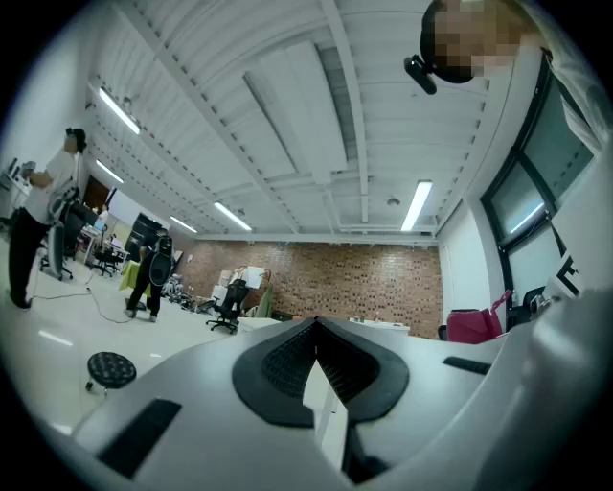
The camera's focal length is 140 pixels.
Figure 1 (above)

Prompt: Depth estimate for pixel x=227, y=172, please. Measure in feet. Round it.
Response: 8 ft.

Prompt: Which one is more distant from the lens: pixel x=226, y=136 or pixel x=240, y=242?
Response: Pixel x=240, y=242.

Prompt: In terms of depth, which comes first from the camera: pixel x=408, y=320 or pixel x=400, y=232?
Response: Pixel x=408, y=320.

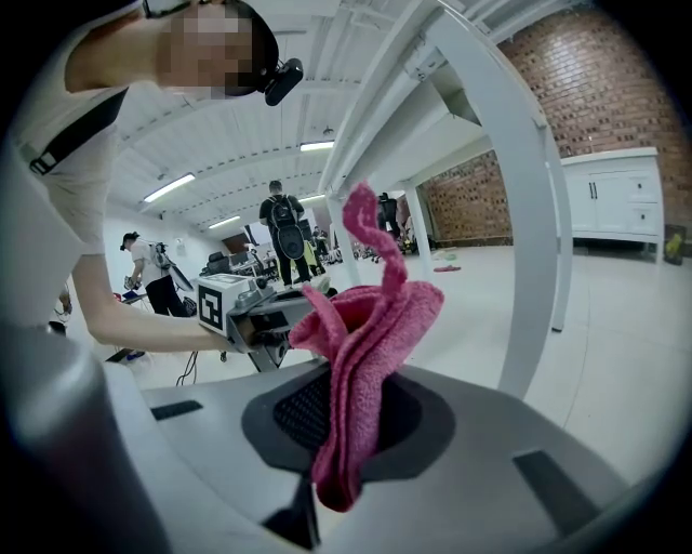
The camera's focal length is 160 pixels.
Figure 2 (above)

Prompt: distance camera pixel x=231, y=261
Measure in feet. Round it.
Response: 16 ft.

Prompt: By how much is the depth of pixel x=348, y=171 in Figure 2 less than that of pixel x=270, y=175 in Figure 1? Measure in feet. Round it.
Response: 6 ft.

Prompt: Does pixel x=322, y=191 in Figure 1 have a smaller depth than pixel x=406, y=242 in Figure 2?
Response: Yes.

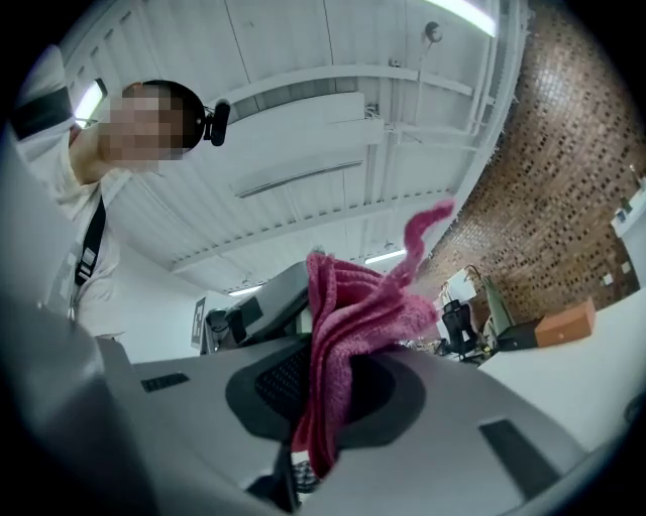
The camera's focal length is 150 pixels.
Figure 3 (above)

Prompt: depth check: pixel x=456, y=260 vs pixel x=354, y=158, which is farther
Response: Pixel x=456, y=260.

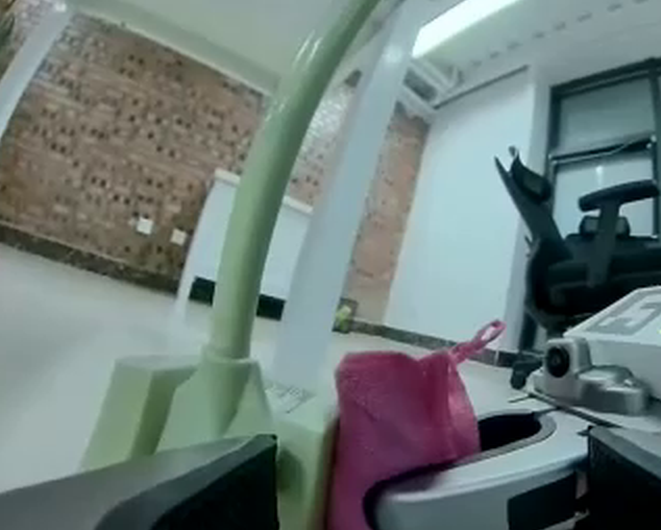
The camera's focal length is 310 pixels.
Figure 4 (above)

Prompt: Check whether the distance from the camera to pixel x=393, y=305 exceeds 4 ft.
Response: Yes.

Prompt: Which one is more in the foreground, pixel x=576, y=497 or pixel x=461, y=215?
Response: Pixel x=576, y=497.

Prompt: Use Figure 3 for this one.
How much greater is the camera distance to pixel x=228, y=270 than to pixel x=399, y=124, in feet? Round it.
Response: 6 ft.

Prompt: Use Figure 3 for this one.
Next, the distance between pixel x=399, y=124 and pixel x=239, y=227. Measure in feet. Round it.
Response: 8 ft.

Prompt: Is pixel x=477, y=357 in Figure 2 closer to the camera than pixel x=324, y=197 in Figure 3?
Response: Yes.

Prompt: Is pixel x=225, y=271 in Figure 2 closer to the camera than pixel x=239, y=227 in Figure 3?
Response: No.

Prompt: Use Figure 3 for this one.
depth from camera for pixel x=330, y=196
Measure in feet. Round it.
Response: 7 ft.

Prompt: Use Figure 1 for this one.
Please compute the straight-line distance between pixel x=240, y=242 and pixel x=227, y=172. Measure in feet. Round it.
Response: 8 ft.

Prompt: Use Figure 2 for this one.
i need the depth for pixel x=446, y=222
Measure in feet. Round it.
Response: 8 ft.

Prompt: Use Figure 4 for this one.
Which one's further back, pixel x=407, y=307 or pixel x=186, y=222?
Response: Pixel x=407, y=307.

